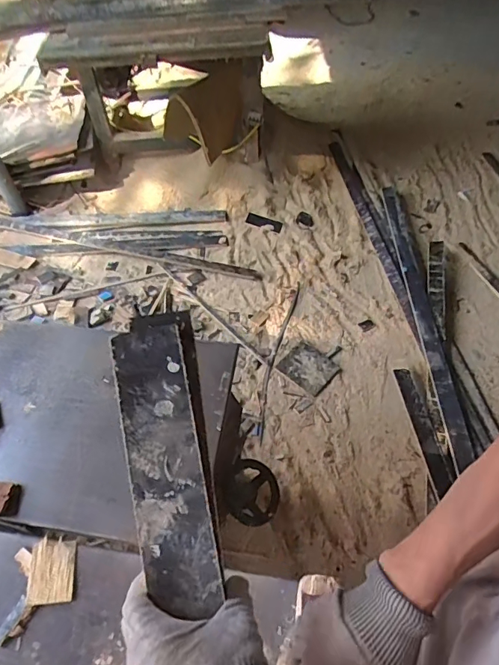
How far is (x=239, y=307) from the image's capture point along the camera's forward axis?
1.98 m

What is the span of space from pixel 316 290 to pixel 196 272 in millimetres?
563

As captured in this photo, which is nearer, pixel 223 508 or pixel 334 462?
pixel 223 508

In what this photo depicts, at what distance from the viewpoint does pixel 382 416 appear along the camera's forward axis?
165.8cm

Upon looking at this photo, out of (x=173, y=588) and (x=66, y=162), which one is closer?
(x=173, y=588)

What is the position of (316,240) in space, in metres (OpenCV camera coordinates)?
(0.346, -0.471, 2.321)

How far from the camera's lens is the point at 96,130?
2.05m

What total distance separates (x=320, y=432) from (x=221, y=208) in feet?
4.29

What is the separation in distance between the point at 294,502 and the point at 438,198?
6.578ft

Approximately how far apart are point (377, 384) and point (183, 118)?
1.36 metres

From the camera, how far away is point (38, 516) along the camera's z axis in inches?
28.20

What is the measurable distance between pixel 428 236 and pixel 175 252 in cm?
132.3

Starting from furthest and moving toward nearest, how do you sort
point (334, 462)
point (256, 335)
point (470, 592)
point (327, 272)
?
point (327, 272), point (256, 335), point (334, 462), point (470, 592)

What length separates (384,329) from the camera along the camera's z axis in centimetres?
195.2

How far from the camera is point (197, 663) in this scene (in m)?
0.32

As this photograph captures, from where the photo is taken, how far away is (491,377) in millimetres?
1767

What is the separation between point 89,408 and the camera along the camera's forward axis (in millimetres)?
830

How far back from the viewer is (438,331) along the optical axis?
6.094 feet

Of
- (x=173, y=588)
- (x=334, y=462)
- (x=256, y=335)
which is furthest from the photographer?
(x=256, y=335)

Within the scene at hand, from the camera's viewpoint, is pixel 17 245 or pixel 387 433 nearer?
pixel 387 433

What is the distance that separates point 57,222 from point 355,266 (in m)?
1.44

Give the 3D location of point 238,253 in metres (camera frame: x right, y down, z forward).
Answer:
(-0.055, -0.384, 2.195)

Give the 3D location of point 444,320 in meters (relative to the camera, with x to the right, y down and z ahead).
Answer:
(0.823, -0.053, 1.921)
